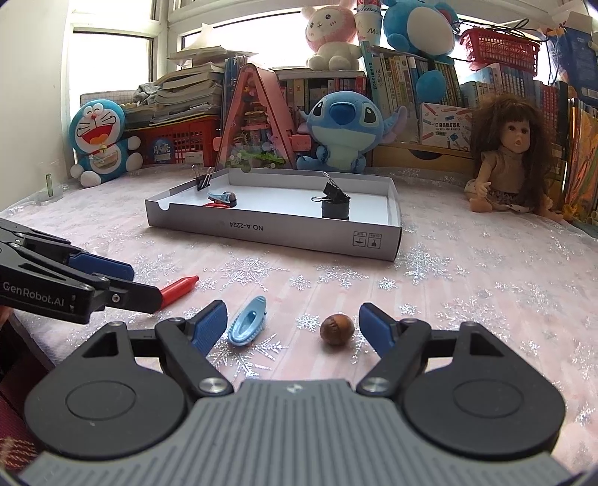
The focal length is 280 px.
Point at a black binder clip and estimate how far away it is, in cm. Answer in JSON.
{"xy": [335, 205], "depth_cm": 31.8}
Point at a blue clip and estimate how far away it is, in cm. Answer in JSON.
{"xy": [247, 324], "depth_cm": 16.9}
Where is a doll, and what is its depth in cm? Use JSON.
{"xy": [509, 147], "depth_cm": 38.4}
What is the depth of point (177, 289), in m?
0.20
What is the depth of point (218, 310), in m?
0.12
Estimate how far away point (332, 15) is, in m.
0.56
